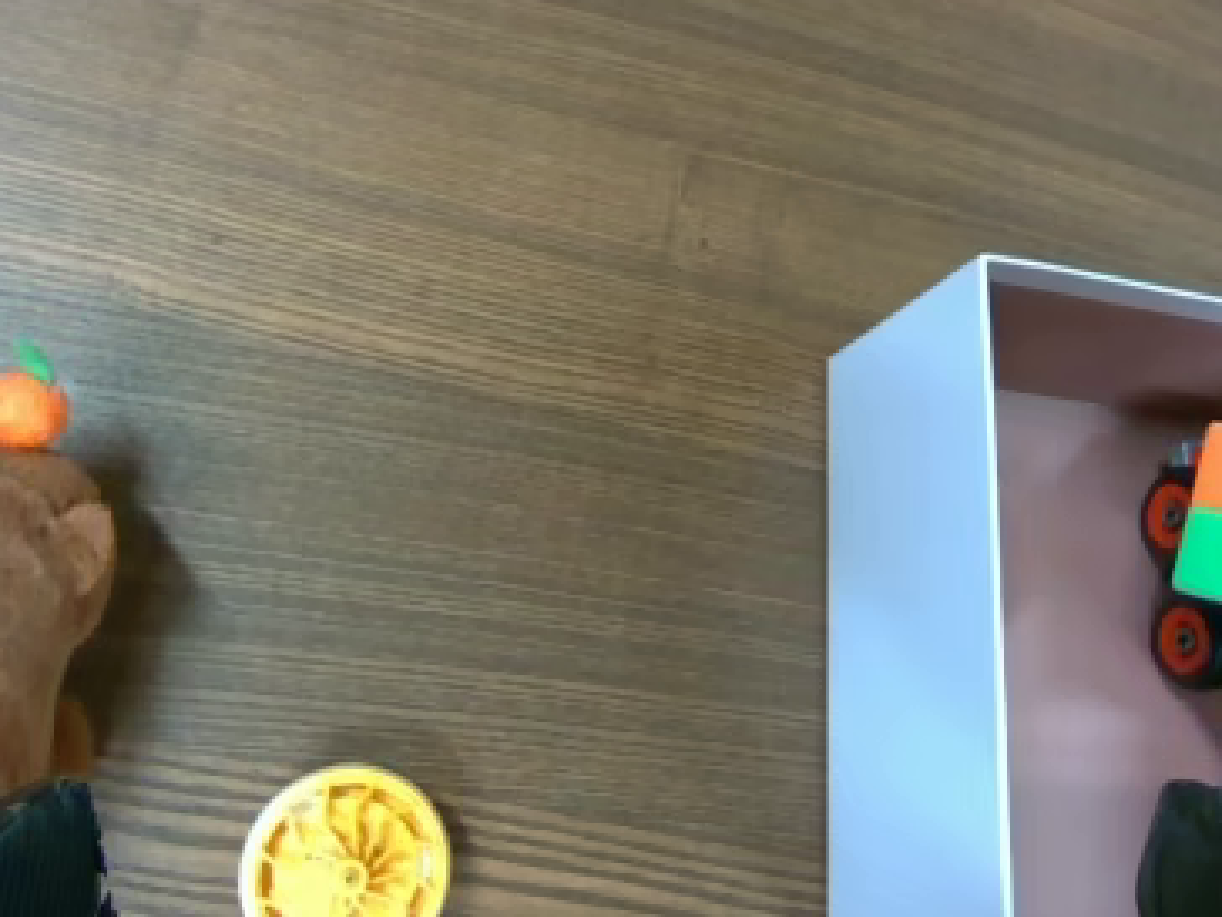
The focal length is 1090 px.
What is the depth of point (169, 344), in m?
0.314
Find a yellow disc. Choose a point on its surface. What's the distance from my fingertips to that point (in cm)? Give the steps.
Where the fingertips would meet: pixel (618, 835), depth ≈ 9.5 cm
Yellow disc: pixel (344, 871), depth ≈ 27.0 cm
Forward = object depth - fingertip depth = 27.0 - 9.5 = 17.5 cm
Right of the fingertips ≈ -7.0 cm
Down from the fingertips ≈ 7.1 cm
Distance = √(forward² + right² + down²) = √(17.5² + (-7.0)² + 7.1²) = 20.1 cm
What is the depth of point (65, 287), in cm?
31.0
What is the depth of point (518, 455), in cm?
33.5
